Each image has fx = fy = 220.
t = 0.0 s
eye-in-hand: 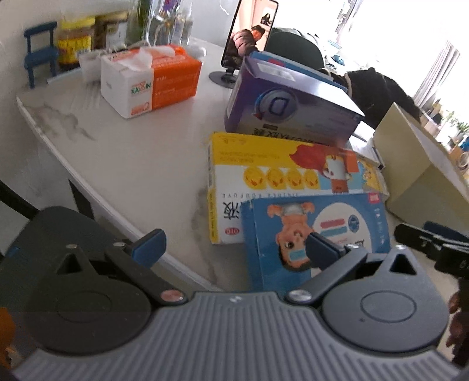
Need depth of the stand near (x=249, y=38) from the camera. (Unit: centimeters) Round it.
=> I'd estimate 34 cm.
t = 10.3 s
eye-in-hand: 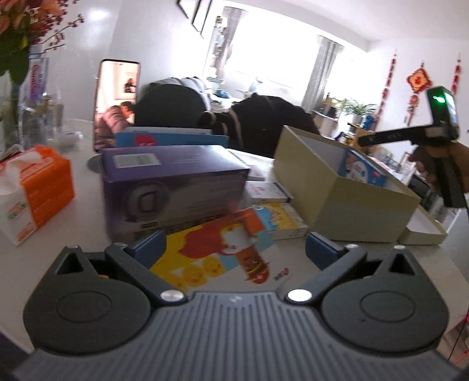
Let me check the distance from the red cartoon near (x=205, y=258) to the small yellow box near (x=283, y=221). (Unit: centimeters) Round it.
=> Looks like 17 cm.
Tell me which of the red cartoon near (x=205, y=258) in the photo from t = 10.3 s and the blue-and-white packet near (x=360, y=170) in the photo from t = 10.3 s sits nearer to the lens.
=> The red cartoon sits closer.
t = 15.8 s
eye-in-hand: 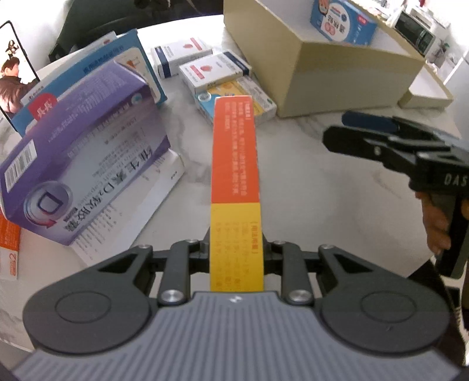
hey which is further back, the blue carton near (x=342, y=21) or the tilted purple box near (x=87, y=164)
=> The blue carton is the more distant one.
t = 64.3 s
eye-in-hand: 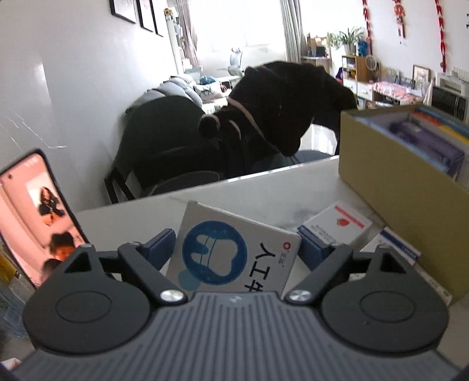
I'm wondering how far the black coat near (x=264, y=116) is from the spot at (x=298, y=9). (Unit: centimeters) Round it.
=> About 437 cm apart.
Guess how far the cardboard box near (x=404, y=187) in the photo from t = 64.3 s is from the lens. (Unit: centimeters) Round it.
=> Roughly 19 cm from the viewpoint.
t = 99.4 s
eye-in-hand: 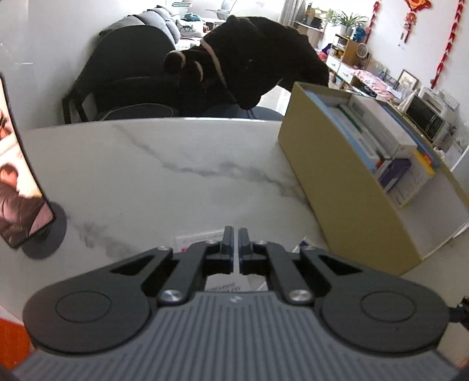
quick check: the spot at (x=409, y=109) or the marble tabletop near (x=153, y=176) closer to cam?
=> It's the marble tabletop near (x=153, y=176).
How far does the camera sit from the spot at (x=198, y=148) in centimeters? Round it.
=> About 33 cm from the camera.
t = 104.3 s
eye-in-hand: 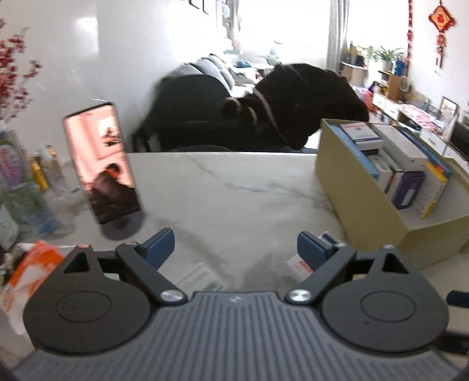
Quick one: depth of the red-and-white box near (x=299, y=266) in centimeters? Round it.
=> About 24 cm from the camera.
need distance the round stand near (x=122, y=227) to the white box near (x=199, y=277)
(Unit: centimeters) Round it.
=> My estimate is 17 cm.
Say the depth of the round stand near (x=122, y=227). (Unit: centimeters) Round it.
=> About 32 cm.
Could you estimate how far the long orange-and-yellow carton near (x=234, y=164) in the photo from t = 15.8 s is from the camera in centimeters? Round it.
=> It's 11 cm away.
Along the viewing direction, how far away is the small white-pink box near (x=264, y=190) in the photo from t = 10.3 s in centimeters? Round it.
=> Looks like 38 cm.
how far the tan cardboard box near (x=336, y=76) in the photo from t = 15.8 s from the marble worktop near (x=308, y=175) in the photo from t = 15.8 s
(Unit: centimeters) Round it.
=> Best guess: 11 cm.
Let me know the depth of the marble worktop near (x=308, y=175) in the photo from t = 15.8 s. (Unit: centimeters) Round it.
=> The depth is 23 cm.
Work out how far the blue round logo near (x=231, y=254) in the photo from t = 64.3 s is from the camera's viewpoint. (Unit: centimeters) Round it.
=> 12 cm or so.
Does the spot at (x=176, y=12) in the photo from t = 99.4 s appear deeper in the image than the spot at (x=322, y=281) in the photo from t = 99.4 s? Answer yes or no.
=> Yes.
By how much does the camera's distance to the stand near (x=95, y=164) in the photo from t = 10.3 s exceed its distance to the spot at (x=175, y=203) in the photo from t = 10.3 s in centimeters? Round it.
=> Around 16 cm, I think.
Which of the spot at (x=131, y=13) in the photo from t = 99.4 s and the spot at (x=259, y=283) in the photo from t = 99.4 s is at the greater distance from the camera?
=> Looks like the spot at (x=131, y=13) in the photo from t = 99.4 s.
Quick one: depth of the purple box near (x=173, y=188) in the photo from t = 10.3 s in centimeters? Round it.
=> It's about 18 cm away.
